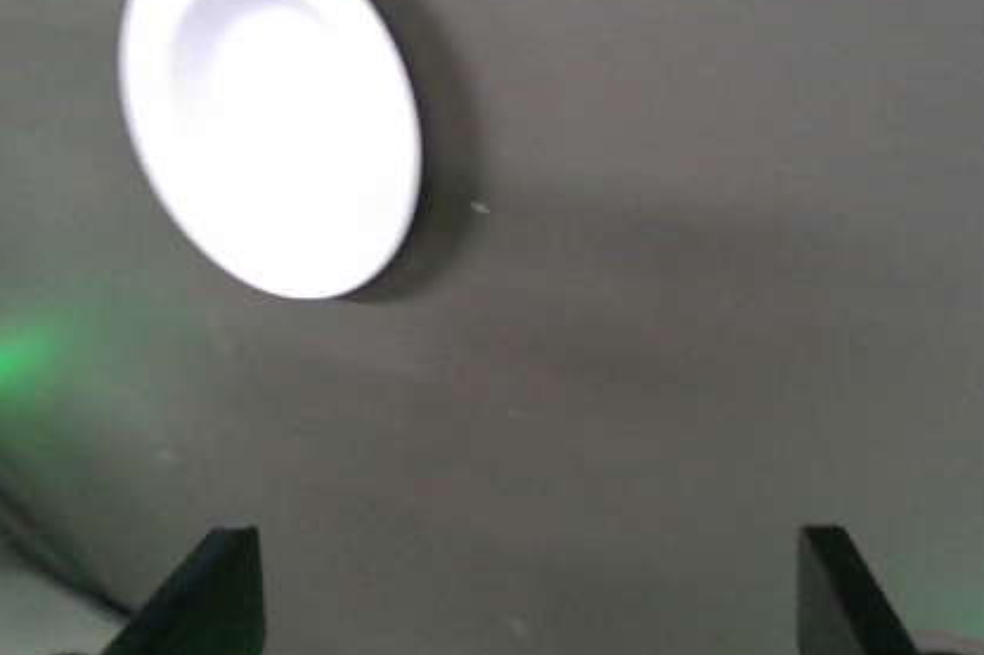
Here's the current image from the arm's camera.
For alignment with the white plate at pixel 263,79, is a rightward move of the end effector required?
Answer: nope
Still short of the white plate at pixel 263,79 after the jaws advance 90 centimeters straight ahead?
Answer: nope
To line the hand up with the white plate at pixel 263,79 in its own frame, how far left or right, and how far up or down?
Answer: left by 16.9 centimeters / up by 10.8 centimeters
